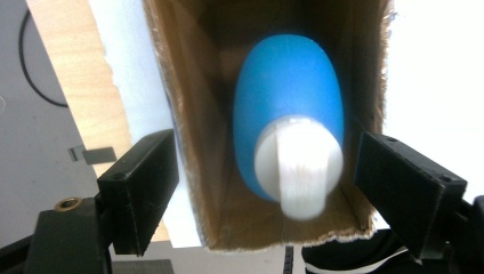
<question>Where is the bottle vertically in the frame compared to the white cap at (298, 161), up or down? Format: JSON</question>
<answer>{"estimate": "up"}</answer>
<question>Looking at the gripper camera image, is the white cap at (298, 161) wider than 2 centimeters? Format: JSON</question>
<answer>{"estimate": true}</answer>
